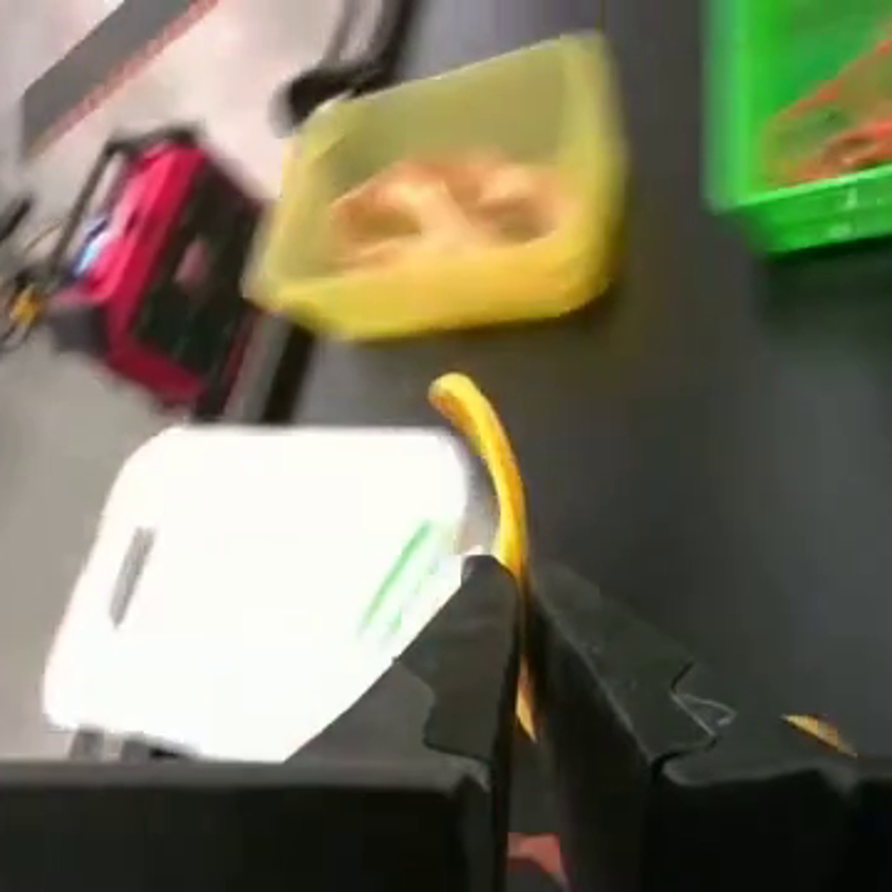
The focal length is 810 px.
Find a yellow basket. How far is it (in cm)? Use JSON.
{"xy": [526, 102], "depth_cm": 42.5}
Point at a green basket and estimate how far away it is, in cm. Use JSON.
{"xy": [784, 40], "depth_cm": 39.3}
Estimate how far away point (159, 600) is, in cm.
40.7
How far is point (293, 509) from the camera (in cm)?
41.4
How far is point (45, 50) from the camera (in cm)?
315.0
